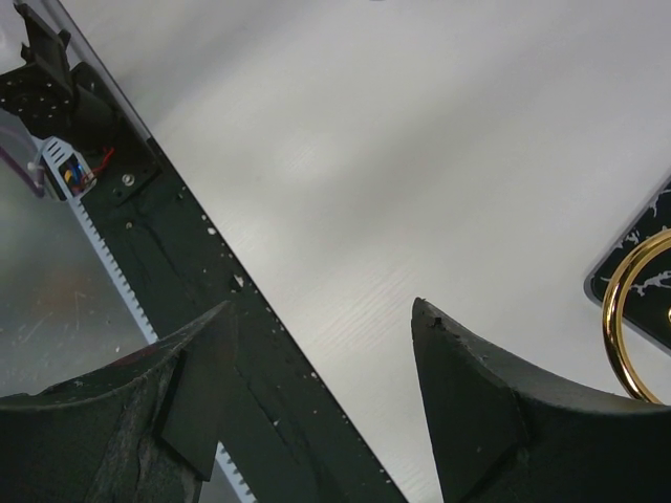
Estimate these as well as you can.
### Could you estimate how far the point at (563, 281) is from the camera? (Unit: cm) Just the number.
34.8

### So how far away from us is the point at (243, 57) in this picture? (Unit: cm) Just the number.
46.4

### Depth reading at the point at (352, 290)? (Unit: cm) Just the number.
39.0

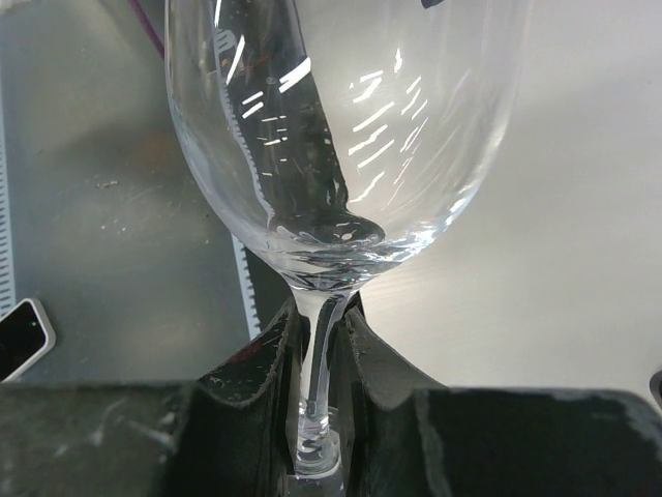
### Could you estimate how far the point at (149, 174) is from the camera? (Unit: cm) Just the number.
51.3

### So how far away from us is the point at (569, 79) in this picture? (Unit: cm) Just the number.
39.2

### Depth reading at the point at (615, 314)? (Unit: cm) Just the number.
35.6

